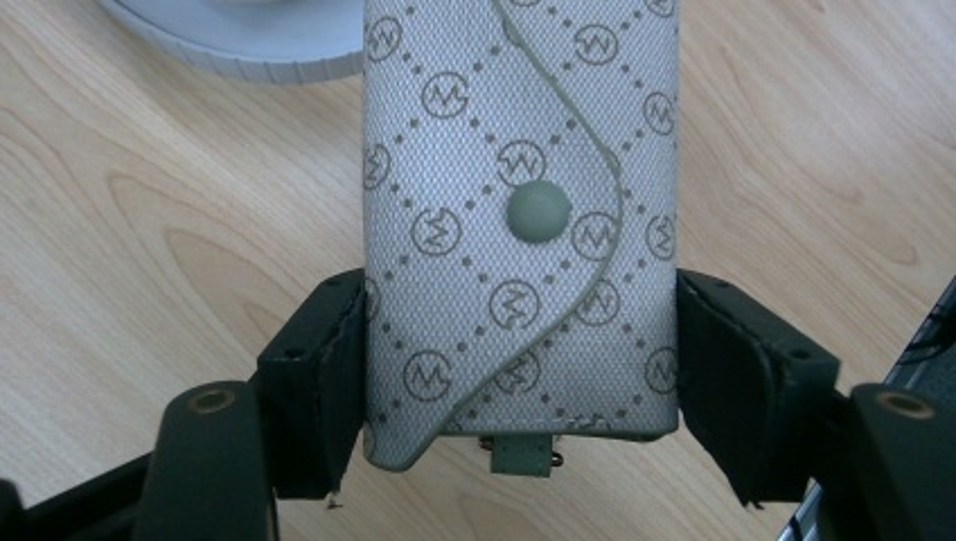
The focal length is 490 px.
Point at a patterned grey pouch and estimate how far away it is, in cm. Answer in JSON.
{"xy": [519, 226], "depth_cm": 8.3}
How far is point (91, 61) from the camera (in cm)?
18.0
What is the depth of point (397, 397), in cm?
8.6
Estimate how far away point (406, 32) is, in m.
0.08
